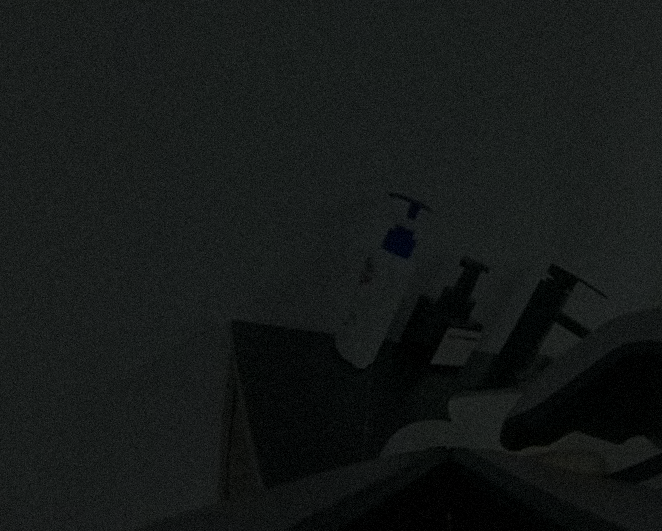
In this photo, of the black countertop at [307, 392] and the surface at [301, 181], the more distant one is the surface at [301, 181].
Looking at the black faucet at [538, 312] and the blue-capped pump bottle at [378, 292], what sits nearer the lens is the blue-capped pump bottle.
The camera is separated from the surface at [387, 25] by 28 cm.
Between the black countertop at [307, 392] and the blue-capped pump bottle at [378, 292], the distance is 11 cm.
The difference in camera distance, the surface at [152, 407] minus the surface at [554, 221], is -9 cm.
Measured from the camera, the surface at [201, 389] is 36 cm away.
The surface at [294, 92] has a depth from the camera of 28 cm.
